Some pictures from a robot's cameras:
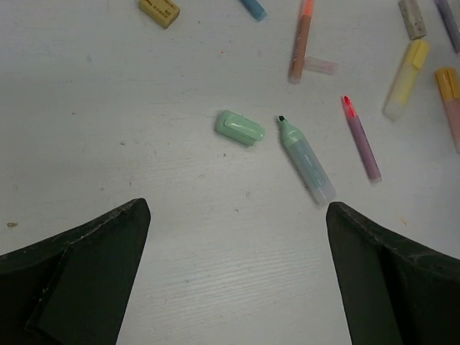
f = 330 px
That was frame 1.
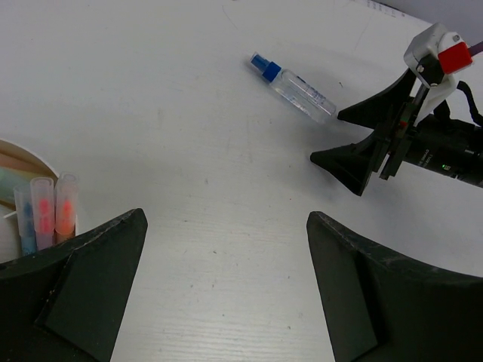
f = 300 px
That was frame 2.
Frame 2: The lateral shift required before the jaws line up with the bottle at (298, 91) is 8.5 centimeters right.
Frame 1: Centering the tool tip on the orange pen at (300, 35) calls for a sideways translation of 6.2 centimeters right.
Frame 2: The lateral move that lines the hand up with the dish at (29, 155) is 14.6 centimeters left.
